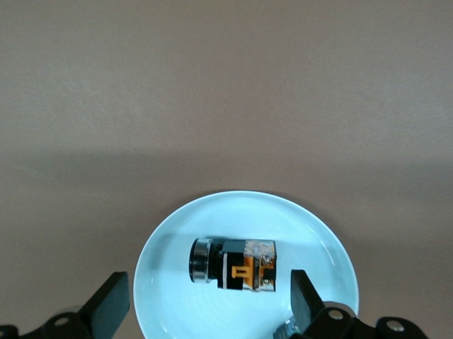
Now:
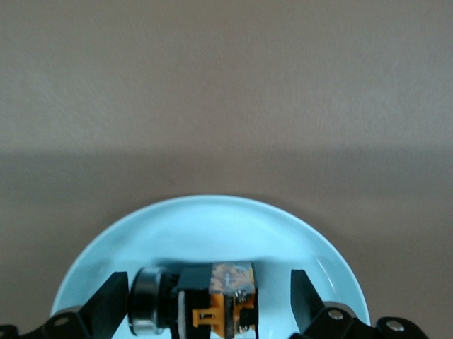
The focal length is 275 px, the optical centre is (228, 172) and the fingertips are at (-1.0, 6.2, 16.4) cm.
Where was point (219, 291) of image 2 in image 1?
[250, 255]
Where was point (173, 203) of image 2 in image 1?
[219, 195]
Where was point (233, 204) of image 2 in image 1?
[263, 198]
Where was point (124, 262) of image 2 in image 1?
[184, 234]
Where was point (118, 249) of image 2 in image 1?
[180, 226]
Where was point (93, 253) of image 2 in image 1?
[164, 228]
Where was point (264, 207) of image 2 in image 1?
[285, 202]
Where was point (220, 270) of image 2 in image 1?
[251, 243]
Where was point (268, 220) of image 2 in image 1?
[288, 212]
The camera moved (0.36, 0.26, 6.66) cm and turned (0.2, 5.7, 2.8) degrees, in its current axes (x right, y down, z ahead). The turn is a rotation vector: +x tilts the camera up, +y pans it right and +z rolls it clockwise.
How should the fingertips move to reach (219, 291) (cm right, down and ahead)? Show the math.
Match in image 1: (250, 255)
Lens distortion: small
Corrected for the turn = (250, 255) rotated by (-0.2, -5.7, -2.8) degrees = (227, 255)
Disparity in y = 255 - 291 = -36 px
Pixels from centre = 255 - 172 = 83 px
Depth = (focal length × move down - pixels from centre × move ahead) / disparity = (275 × 0.26 - 83 × 6.66) / (-36) = (71.5 - 552.78) / (-36) = -481.28 / (-36) = 13.4 cm
Right of the camera = (x - centre x) × depth / focal length = (219 - 228) × 13.4 / 275 = -0.4 cm
Down from the camera = (y - centre y) × depth / focal length = (291 - 172) × 13.4 / 275 = 5.8 cm
From the fingertips = (right, down, depth) - fingertips = (-0.4, 5.8, 13.4) - (-1.0, 6.2, 16.4) = (0.6, -0.4, -3.0) cm
Between the fingers? maybe
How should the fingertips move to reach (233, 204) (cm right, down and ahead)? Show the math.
Match in image 1: (263, 198)
Lens distortion: small
Corrected for the turn = (263, 198) rotated by (-0.2, -5.7, -2.8) degrees = (237, 198)
Disparity in y = 198 - 204 = -6 px, too small to triangulate
Depth ≈ 15.7 cm
Right of the camera = (x - centre x) × depth / focal length = (233 - 228) × 15.7 / 275 = 0.3 cm
Down from the camera = (y - centre y) × depth / focal length = (204 - 172) × 15.7 / 275 = 1.8 cm
From the fingertips = (right, down, depth) - fingertips = (0.3, 1.8, 15.7) - (-1.0, 6.2, 16.4) = (1.3, -4.4, -0.7) cm
Between the fingers? no
